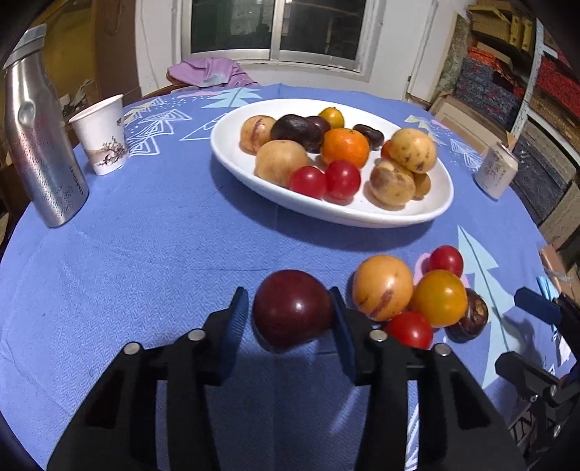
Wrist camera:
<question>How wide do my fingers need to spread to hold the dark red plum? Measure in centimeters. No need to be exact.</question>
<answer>4</answer>
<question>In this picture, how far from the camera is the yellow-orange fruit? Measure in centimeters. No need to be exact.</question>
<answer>11</answer>
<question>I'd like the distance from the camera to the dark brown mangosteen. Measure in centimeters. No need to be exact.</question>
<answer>11</answer>
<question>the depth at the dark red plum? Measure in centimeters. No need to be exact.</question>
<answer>9</answer>
